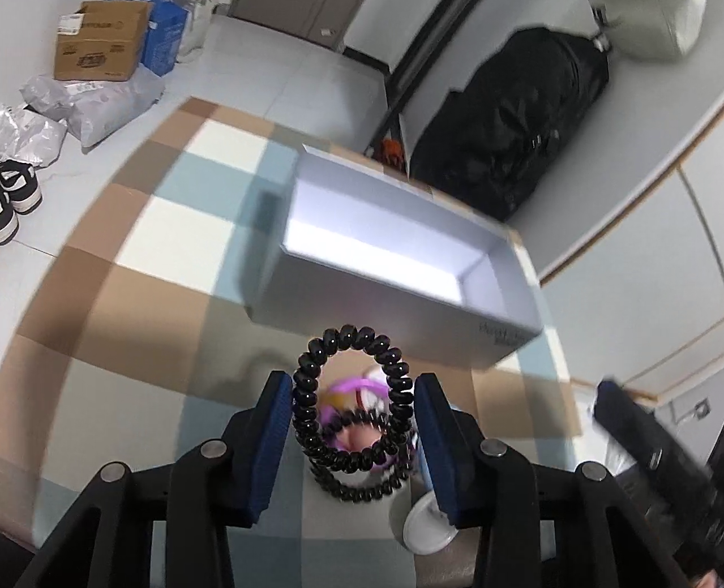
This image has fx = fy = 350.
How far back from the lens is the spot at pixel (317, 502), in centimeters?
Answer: 14.9 cm.
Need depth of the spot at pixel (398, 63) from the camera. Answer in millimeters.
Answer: 1955 mm.
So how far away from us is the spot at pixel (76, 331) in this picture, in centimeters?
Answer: 13.3 cm.
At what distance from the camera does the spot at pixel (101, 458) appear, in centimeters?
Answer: 11.0 cm.
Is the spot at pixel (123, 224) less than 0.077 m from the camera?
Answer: No.
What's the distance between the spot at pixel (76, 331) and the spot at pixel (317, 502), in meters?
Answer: 0.150 m.
